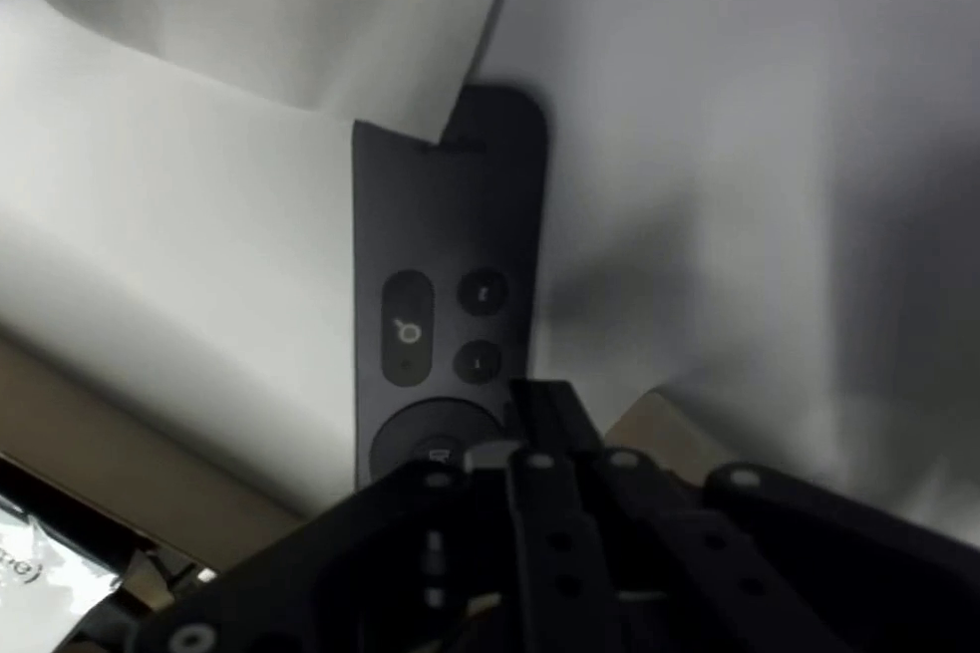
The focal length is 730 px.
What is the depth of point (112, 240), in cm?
17.6
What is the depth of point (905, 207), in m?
0.192
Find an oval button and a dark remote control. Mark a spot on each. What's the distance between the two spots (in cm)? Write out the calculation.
Oval button: at (409, 329), depth ≈ 18.8 cm
Dark remote control: at (449, 214), depth ≈ 17.6 cm
Offset in the image plane ≈ 2.9 cm
Depth offset = 18.8 − 17.6 = 1.2 cm
Distance = √(offset in the image plane² + depth offset²) = √(2.9² + 1.2²) = 3.1 cm
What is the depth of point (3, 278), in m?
0.177
